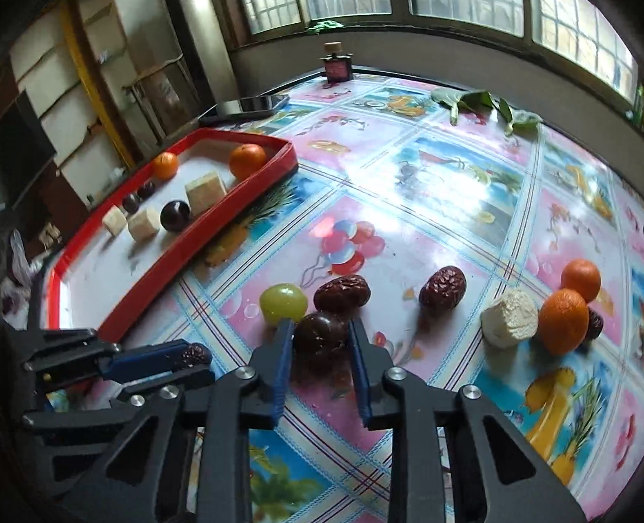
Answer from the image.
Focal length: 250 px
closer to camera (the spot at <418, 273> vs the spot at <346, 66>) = The spot at <418, 273>
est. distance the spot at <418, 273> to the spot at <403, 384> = 85 mm
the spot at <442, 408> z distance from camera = 64 mm
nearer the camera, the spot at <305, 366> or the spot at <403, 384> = The spot at <403, 384>
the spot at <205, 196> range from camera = 192 mm
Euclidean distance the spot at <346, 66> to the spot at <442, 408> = 547 mm
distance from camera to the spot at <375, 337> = 126 mm
